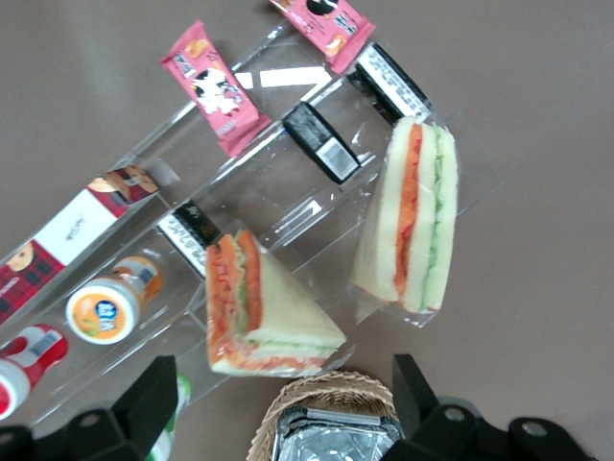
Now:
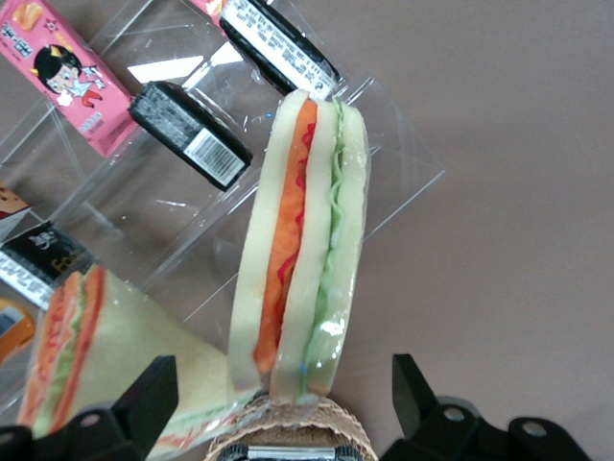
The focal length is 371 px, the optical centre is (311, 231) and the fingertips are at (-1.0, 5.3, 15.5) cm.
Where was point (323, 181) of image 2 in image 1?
[430, 177]
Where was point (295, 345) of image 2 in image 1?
[418, 278]
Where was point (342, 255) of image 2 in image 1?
[445, 227]
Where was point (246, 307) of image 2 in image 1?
[385, 252]
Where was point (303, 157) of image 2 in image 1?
[415, 160]
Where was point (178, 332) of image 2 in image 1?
[300, 286]
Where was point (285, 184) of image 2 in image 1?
[405, 178]
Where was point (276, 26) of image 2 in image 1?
[394, 70]
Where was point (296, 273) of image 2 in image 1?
[416, 234]
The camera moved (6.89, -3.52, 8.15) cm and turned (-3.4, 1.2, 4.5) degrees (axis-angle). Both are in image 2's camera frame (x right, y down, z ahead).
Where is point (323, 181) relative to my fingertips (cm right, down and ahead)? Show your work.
Match in image 1: (430, 177)
Lens distortion: small
Corrected for the turn = (430, 177) rotated by (3.4, -1.2, -4.5) degrees = (417, 146)
Shift in x = 417 − 323 = 94 px
Pixels from centre = 417 − 311 = 106 px
Depth = (focal length × move right − pixels from centre × move ahead) / shift = (371 × 6.89 − 106 × 8.15) / 94 = (2556.19 − 863.9) / 94 = 1692.29 / 94 = 18.0 cm
Right of the camera = (x − centre x) × depth / focal length = (323 − 311) × 18.0 / 371 = 0.6 cm
Down from the camera = (y − centre y) × depth / focal length = (181 − 231) × 18.0 / 371 = -2.4 cm
From the fingertips = (right, down, depth) − fingertips = (0.6, -2.4, 18.0) − (-1.0, 5.3, 15.5) = (1.6, -7.7, 2.5) cm
Between the fingers? no
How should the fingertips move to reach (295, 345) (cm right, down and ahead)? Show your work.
Match in image 1: (418, 278)
Lens distortion: small
Corrected for the turn = (418, 278) rotated by (3.4, -1.2, -4.5) degrees = (412, 247)
Shift in x = 412 − 295 = 117 px
Pixels from centre = 412 − 311 = 101 px
Depth = (focal length × move right − pixels from centre × move ahead) / shift = (371 × 6.89 − 101 × 8.15) / 117 = (2556.19 − 823.15) / 117 = 1733.04 / 117 = 14.8 cm
Right of the camera = (x − centre x) × depth / focal length = (295 − 311) × 14.8 / 371 = -0.6 cm
Down from the camera = (y − centre y) × depth / focal length = (345 − 231) × 14.8 / 371 = 4.5 cm
From the fingertips = (right, down, depth) − fingertips = (-0.6, 4.5, 14.8) − (-1.0, 5.3, 15.5) = (0.4, -0.8, -0.7) cm
Between the fingers? yes
